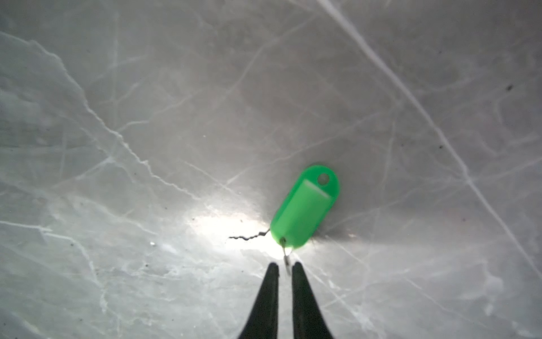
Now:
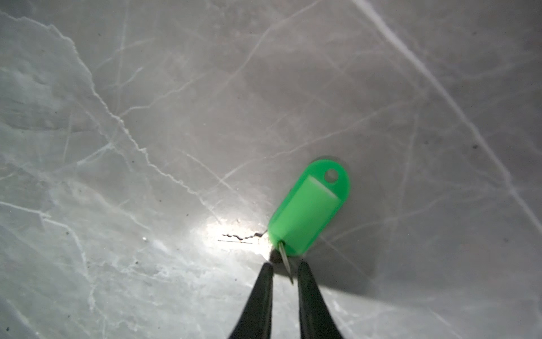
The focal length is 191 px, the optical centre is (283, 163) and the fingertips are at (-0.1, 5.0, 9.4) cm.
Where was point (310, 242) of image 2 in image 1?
[308, 236]
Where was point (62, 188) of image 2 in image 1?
[62, 203]
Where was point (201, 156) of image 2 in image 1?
[204, 165]
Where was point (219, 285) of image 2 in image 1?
[227, 277]
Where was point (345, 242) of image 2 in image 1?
[337, 231]
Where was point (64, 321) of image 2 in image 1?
[77, 324]
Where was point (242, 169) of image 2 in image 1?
[243, 175]
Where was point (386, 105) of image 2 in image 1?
[369, 114]
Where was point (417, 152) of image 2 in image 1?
[395, 153]
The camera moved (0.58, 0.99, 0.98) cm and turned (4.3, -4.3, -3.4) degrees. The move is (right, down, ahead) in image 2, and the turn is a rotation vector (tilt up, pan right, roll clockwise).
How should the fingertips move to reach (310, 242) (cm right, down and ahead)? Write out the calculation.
In image 1: (308, 236)
Lens distortion: small, but non-square pixels can throw off triangulation
Depth: about 9.2 cm
Right of the camera: about 1.3 cm
Down from the camera: about 3.5 cm
From the fingertips = (right, down, depth) - fingertips = (1.3, 3.5, 9.2) - (-0.1, 5.0, 9.4) = (1.4, -1.5, -0.2) cm
If I closed now, would that point be between the fingertips? maybe
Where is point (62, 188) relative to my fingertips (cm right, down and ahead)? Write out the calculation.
In image 1: (62, 203)
Lens distortion: small
With the camera's turn undone = (62, 203) rotated by (-4.3, 4.3, 3.4) degrees = (88, 202)
Shift in x = 88 - 62 = 26 px
Pixels from centre = 88 - 283 = -195 px
Depth = (focal length * move right - pixels from centre * move ahead) / shift = (191 * 0.58 - (-195) * 0.98) / 26 = (110.78 - (-191.1)) / 26 = 301.88 / 26 = 11.6 cm
Right of the camera = (x - centre x) * depth / focal length = (62 - 283) * 11.6 / 191 = -13.4 cm
Down from the camera = (y - centre y) * depth / focal length = (188 - 163) * 11.6 / 191 = 1.5 cm
From the fingertips = (right, down, depth) - fingertips = (-13.4, 1.5, 11.6) - (-0.1, 5.0, 9.4) = (-13.3, -3.5, 2.2) cm
If I closed now, would that point be between the fingertips? no
